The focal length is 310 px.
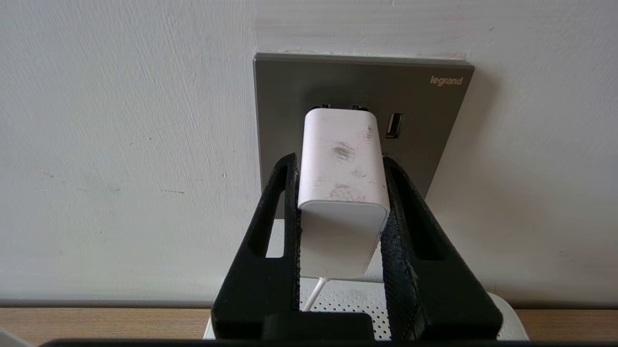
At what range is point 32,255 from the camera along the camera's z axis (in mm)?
213

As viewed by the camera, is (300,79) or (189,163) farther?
(189,163)

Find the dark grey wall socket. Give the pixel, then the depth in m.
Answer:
(425, 125), 0.140 m

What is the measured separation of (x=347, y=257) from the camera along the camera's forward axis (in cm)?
12.0

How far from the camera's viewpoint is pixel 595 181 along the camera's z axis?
0.569 ft

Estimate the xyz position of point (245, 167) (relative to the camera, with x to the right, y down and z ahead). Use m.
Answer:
(-0.034, -0.006, 0.166)

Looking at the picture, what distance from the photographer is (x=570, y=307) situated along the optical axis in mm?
264

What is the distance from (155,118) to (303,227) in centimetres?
9.3

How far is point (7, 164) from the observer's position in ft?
0.536

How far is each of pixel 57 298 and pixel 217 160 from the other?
0.204m

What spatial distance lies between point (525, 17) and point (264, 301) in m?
0.138

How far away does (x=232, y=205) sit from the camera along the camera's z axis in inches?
7.20

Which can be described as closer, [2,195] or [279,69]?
[279,69]

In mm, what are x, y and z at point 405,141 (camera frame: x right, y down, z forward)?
(45, -18, 146)

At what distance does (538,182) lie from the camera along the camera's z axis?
173 millimetres

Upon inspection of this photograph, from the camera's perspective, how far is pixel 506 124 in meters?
0.149

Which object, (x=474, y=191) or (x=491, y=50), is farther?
(x=474, y=191)

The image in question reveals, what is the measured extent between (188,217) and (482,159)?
0.555 ft
